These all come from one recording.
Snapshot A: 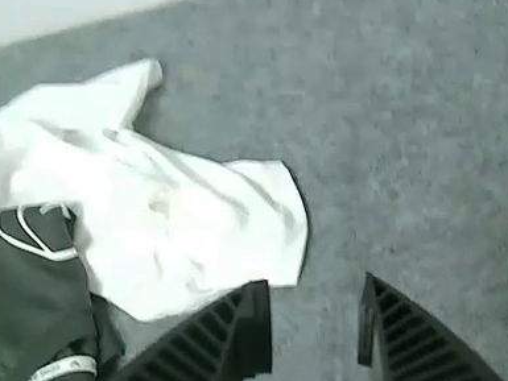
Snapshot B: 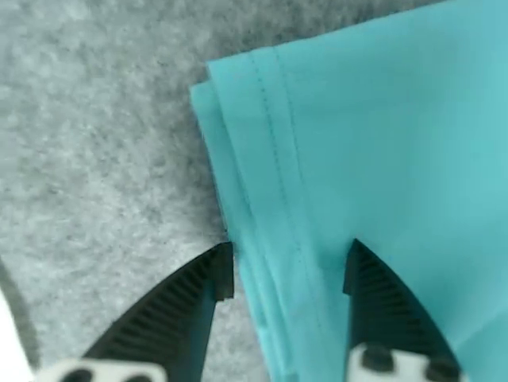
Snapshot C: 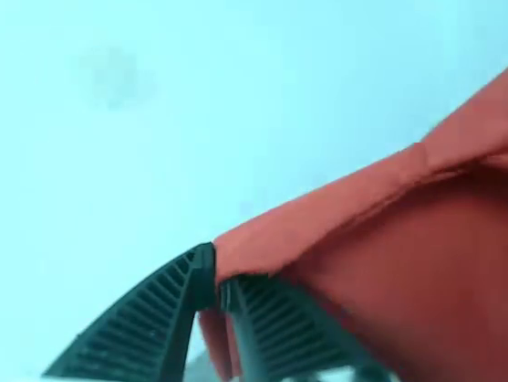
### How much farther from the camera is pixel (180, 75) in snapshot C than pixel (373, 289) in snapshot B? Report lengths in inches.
14.1

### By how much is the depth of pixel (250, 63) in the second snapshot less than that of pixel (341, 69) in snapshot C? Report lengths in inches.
18.8

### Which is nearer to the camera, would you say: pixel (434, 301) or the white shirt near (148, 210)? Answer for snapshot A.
pixel (434, 301)

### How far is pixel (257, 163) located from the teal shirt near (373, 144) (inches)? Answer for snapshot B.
1.4

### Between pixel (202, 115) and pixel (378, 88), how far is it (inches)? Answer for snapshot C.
11.6

